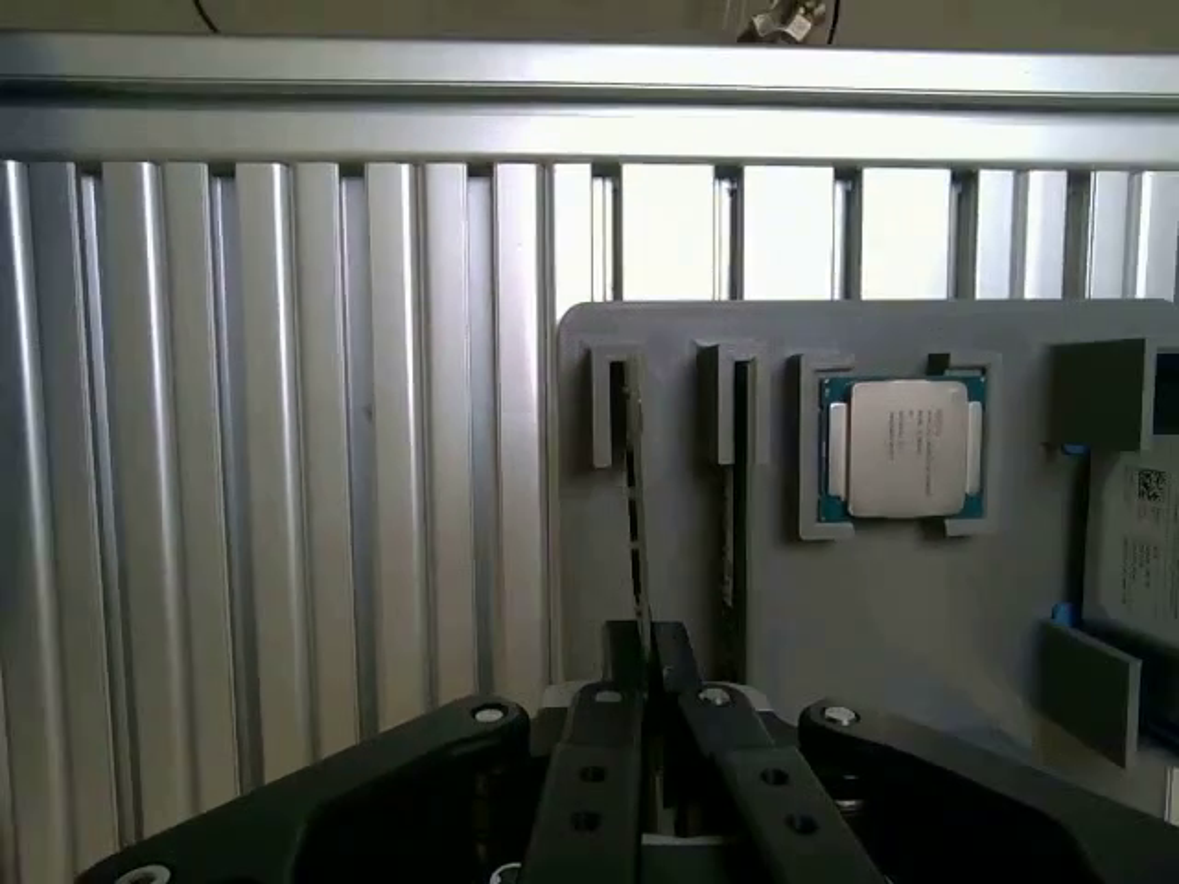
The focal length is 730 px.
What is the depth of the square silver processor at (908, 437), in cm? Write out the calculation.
Real size ≈ 4.2 cm
Edge pixels: (908, 380), (908, 516)
Size in pixels = 516 − 380 = 136 px
Distance from the camera = focal length × real size / size in pixels = 730 × 4.2 / 136 = 22.5 cm
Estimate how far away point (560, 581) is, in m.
0.24
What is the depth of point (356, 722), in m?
0.24
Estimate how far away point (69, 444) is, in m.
0.23
